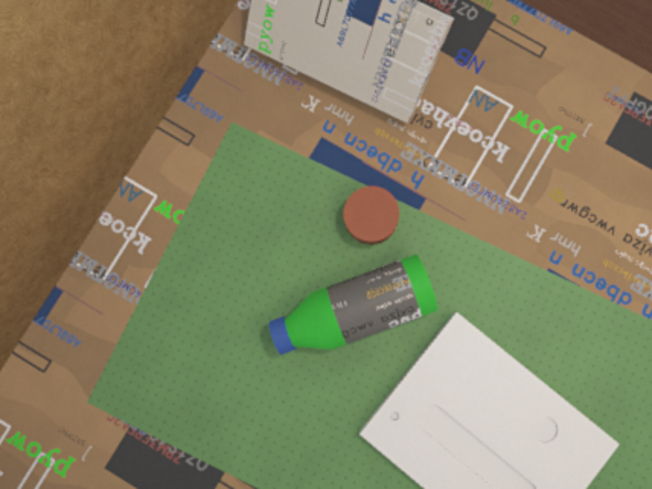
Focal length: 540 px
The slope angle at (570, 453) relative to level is 0 deg.
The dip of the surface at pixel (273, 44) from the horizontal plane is 46 deg.
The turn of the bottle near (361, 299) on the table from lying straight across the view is 20 deg.
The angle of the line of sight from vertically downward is 8 deg.
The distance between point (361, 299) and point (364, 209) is 3 in.
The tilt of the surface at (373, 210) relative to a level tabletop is 0 deg.
